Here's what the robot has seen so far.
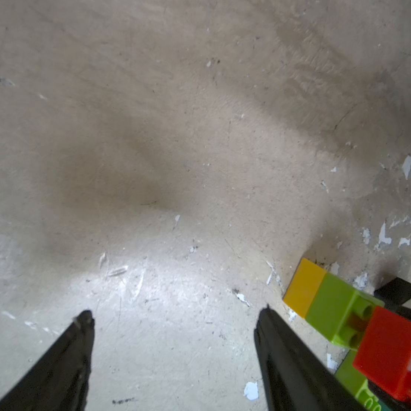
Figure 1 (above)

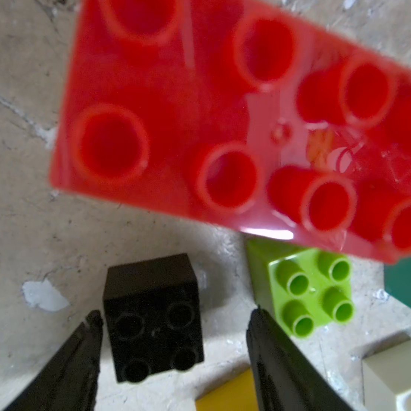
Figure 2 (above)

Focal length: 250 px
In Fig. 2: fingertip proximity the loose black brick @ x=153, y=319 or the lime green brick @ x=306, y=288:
The loose black brick
